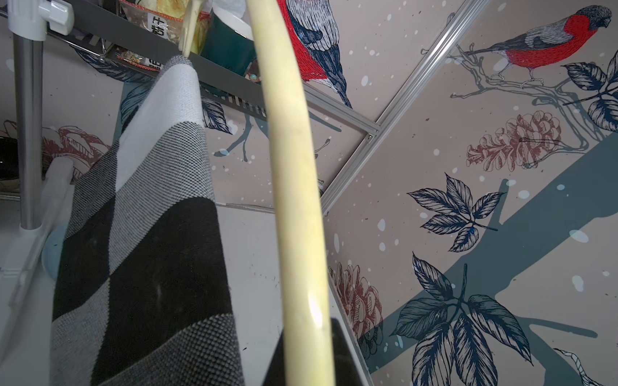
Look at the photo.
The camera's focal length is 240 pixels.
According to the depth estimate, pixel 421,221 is 65.8 cm from the camera.
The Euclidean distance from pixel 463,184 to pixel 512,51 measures 30.1 cm.
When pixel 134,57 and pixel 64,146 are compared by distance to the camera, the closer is pixel 134,57.
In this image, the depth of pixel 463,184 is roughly 58.7 cm.
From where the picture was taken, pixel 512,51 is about 54.4 cm away.
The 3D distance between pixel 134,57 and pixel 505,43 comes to 75.5 cm.
